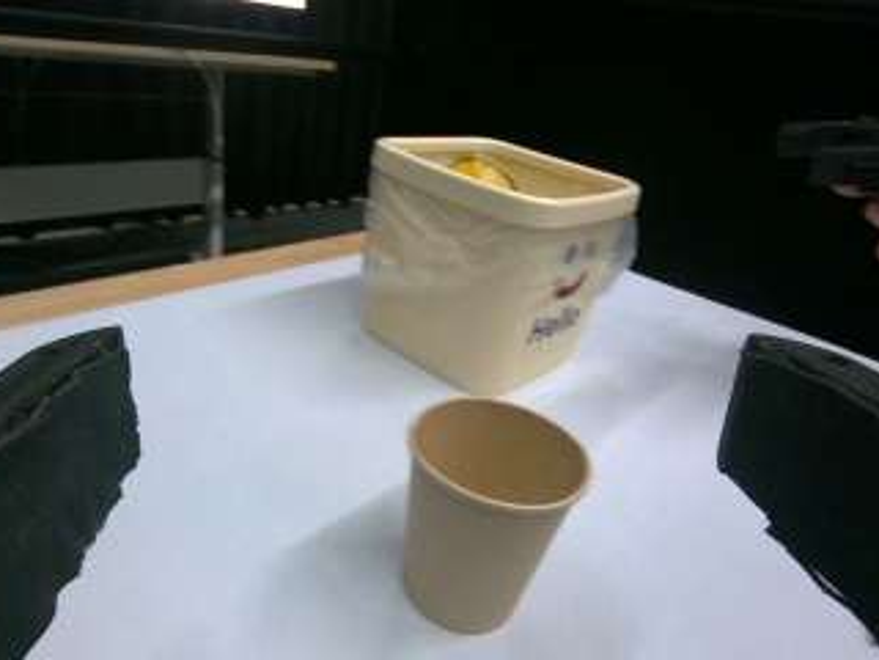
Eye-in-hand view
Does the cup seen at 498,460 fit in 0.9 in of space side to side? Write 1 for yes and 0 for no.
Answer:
0
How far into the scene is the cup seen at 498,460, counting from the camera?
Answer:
0.279 m
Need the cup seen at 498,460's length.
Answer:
0.098 m
